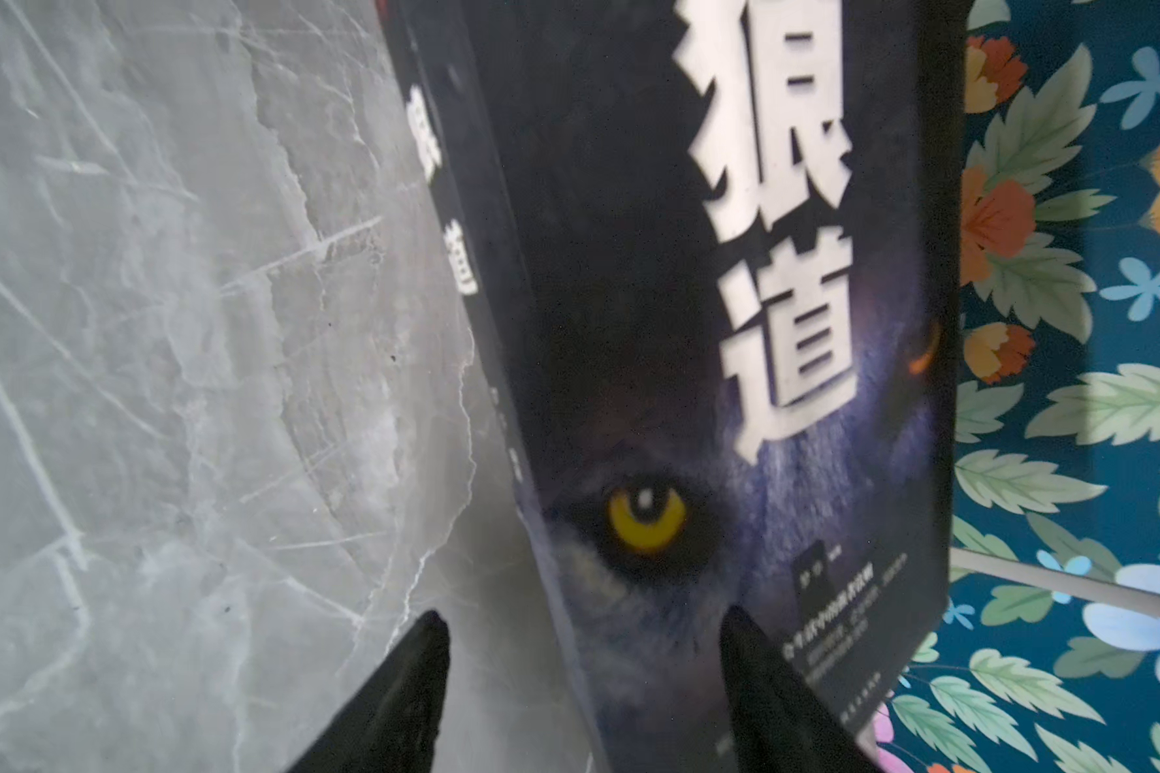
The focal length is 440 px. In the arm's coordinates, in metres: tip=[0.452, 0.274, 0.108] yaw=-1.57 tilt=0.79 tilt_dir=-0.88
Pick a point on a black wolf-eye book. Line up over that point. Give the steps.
Black wolf-eye book: pixel (692, 167)
Going straight down, the gripper lands at: (428, 524)
Gap right in the picture ≈ 0.018 m
Gap up in the picture ≈ 0.092 m
Picture right, in the arm's axes = (cos(yaw), sin(yaw)) = (cos(-1.57), sin(-1.57)) = (0.001, -1.000)
Picture up, in the arm's axes = (-sin(yaw), cos(yaw)) = (1.000, 0.001)
Move = gap right × picture right + gap up × picture up = 0.018 × (0.001, -1.000) + 0.092 × (1.000, 0.001) = (0.092, -0.018) m
New position = tip + move = (0.452, 0.274) + (0.092, -0.018) = (0.544, 0.256) m
Distance to move = √(0.092² + (-0.018)²) = 0.094 m
Lined up before moving (within 0.02 m)? 0.094 ≥ 0.02, so no
